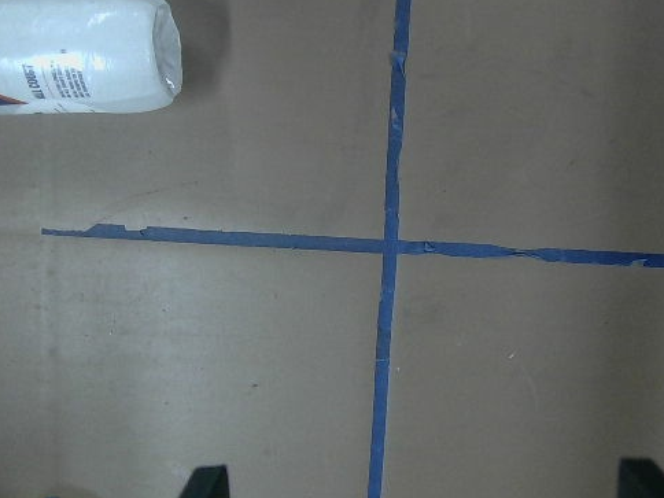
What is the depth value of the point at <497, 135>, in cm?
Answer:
43.6 centimetres.
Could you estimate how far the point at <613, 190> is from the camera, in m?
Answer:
0.435 metres.
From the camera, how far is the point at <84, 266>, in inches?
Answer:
18.6 inches.
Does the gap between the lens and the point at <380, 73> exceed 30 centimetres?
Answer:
Yes.
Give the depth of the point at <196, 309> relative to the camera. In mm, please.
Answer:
471 millimetres.
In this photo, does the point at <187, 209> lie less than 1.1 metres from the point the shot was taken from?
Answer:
Yes.
